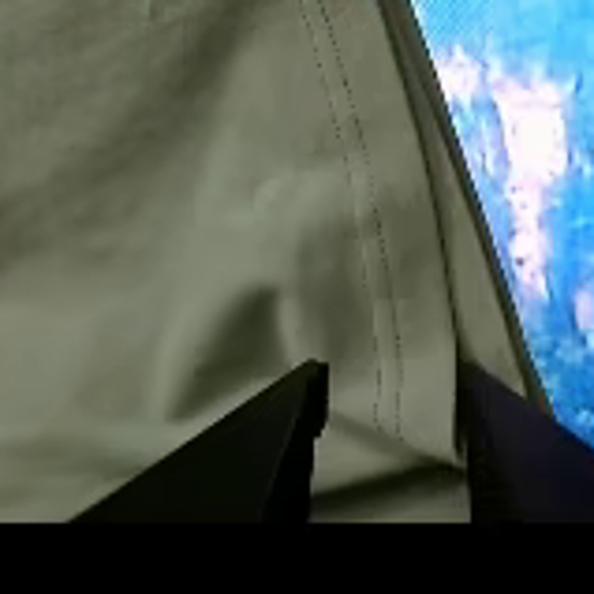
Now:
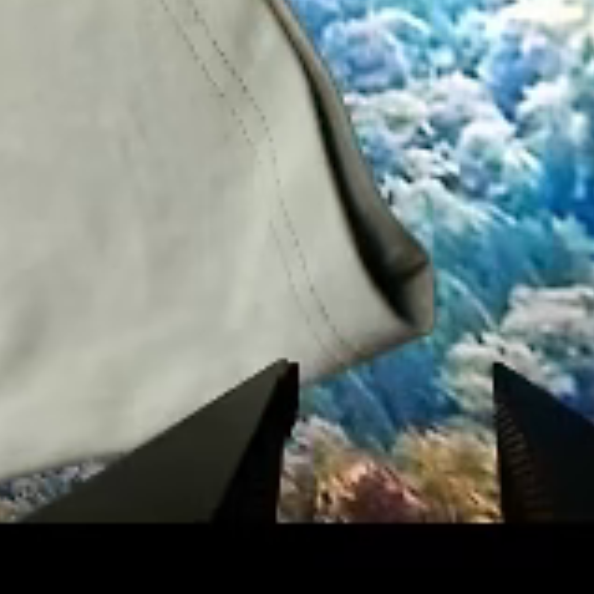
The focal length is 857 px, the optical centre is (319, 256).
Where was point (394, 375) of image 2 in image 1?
out of view
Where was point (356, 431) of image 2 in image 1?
out of view
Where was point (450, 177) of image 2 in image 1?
out of view
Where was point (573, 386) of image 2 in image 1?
out of view
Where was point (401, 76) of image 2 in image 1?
out of view
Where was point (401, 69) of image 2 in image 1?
out of view
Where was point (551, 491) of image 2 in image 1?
on the gripper
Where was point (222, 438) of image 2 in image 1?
on the gripper
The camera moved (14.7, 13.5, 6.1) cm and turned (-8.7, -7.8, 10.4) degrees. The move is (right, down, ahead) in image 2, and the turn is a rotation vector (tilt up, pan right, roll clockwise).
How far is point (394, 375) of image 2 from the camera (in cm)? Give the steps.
Same point in image 1: out of view, so can't triangulate
Estimated depth ≈ 19.6 cm
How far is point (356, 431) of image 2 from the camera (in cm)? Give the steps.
Same point in image 1: out of view, so can't triangulate
Estimated depth ≈ 20.6 cm
